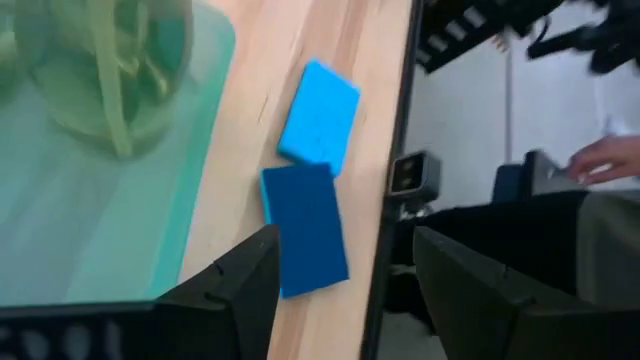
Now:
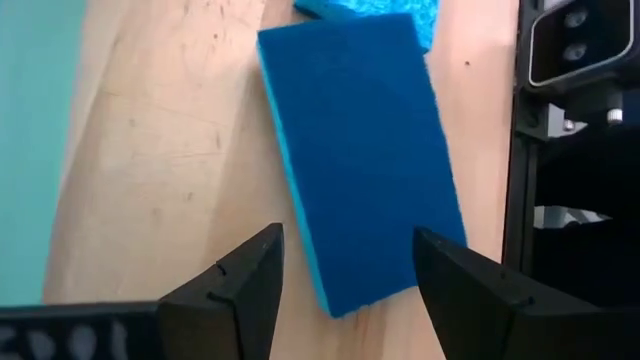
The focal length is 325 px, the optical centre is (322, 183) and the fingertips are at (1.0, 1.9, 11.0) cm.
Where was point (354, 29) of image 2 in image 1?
[304, 172]
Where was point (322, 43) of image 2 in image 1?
[288, 176]
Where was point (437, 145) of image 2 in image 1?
[336, 224]
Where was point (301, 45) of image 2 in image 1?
[279, 176]
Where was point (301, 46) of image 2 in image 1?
[279, 177]
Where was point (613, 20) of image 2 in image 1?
[419, 170]
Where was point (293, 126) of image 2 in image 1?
[275, 215]
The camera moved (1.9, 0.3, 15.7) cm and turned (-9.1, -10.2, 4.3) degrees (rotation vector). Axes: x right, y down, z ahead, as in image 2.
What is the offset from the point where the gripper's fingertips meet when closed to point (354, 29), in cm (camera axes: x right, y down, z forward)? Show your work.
In image 1: (304, 172)
Lens distortion: small
Corrected for the turn = (304, 172) rotated by (9.1, 10.2, -4.3) degrees = (360, 119)
Disparity in y = 119 - 29 = 90 px
Pixels from centre = 119 - 183 = -64 px
Depth = (focal length · move down - pixels from centre · move ahead) / disparity = (325 · 0.3 - (-64) · 15.7) / 90 = (97.5 - (-1004.8)) / 90 = 1102.3 / 90 = 12.2 cm
Right of the camera = (x - centre x) · depth / focal length = (354 - 322) · 12.2 / 325 = 1.2 cm
Down from the camera = (y - centre y) · depth / focal length = (29 - 183) · 12.2 / 325 = -5.8 cm
From the fingertips = (right, down, depth) - fingertips = (1.2, -5.8, 12.2) - (1.0, 1.9, 11.0) = (0.2, -7.7, 1.2) cm
Between the fingers? no
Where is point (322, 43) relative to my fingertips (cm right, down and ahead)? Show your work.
In image 1: (288, 176)
Lens distortion: small
Corrected for the turn = (288, 176) rotated by (9.1, 10.2, -4.3) degrees = (344, 124)
Disparity in y = 124 - 43 = 81 px
Pixels from centre = 124 - 183 = -59 px
Depth = (focal length · move down - pixels from centre · move ahead) / disparity = (325 · 0.3 - (-59) · 15.7) / 81 = (97.5 - (-926.3)) / 81 = 1023.8 / 81 = 12.6 cm
Right of the camera = (x - centre x) · depth / focal length = (322 - 322) · 12.6 / 325 = 0.0 cm
Down from the camera = (y - centre y) · depth / focal length = (43 - 183) · 12.6 / 325 = -5.4 cm
From the fingertips = (right, down, depth) - fingertips = (0.0, -5.4, 12.6) - (1.0, 1.9, 11.0) = (-1.0, -7.3, 1.6) cm
Between the fingers? no
